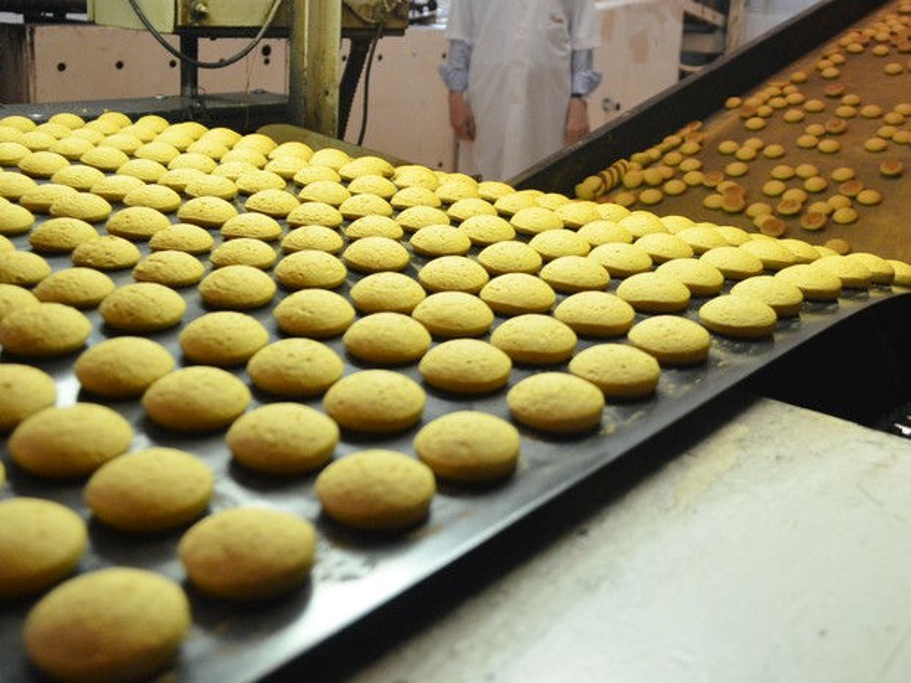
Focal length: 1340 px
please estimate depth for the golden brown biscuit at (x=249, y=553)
53.1 cm
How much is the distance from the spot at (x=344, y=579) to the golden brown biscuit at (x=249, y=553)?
4.0 cm
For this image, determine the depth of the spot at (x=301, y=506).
56.6 cm
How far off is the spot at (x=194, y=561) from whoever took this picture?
53.2 cm
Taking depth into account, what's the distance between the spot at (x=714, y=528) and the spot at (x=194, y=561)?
22.1 cm
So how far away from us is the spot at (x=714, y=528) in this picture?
57.9 cm
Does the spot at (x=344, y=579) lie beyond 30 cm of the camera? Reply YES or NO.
YES
